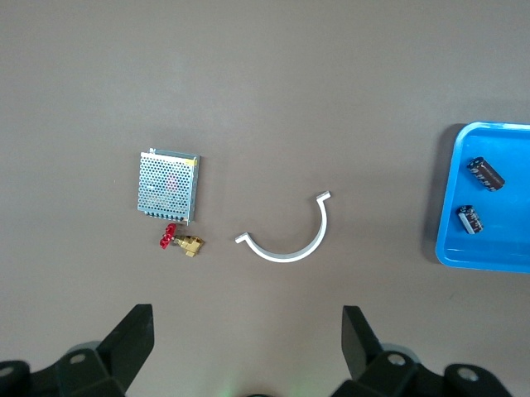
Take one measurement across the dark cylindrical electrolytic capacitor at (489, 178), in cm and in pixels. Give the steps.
Actual span ≈ 6.8 cm
Edge pixels: (473, 160), (499, 189)
Apparent span = √((499 - 473)² + (189 - 160)²) = 39 px
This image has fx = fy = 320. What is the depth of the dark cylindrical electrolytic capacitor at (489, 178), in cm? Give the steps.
Distance = focal length × actual span / apparent span = 320 × 6.8 / 39 = 55.8 cm
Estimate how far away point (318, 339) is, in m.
0.671
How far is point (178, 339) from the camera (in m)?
0.691
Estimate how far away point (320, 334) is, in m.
0.668
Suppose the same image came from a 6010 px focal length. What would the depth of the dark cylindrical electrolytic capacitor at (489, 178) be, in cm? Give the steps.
Distance = focal length × actual span / apparent span = 6010 × 6.8 / 39 = 1047.9 cm
